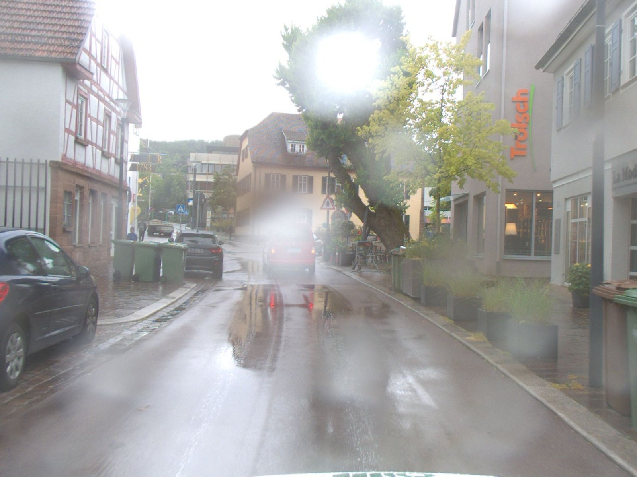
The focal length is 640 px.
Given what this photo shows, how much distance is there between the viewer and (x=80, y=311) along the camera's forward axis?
8.20m

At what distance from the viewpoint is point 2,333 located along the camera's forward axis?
235 inches

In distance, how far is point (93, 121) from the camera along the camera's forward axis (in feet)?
71.0

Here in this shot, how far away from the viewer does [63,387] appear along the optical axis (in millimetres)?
6370

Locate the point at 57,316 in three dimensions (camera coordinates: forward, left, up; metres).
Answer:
(7.11, 2.82, -0.81)

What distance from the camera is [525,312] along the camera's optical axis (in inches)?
314

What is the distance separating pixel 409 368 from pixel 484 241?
20.0 metres

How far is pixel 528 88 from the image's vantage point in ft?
74.5

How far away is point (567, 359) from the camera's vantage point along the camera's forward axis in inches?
299

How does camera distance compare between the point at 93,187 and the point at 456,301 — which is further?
the point at 93,187

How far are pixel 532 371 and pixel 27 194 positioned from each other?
49.7ft

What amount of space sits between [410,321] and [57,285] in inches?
237

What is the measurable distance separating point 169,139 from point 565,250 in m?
36.6

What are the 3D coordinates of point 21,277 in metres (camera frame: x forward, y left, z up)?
(6.08, 2.73, -0.34)

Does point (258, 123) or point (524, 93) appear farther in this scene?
point (258, 123)

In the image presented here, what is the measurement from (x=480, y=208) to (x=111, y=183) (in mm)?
14495

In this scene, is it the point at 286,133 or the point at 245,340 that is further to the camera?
the point at 286,133

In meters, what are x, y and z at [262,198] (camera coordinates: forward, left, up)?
(60.53, 5.22, 3.54)

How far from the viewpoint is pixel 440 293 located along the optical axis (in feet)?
44.5

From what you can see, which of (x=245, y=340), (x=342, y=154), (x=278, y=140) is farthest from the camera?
(x=278, y=140)

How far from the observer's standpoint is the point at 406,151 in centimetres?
1508

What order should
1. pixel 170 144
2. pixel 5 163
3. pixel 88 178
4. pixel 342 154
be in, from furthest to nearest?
1. pixel 170 144
2. pixel 342 154
3. pixel 88 178
4. pixel 5 163

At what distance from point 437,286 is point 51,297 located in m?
8.50
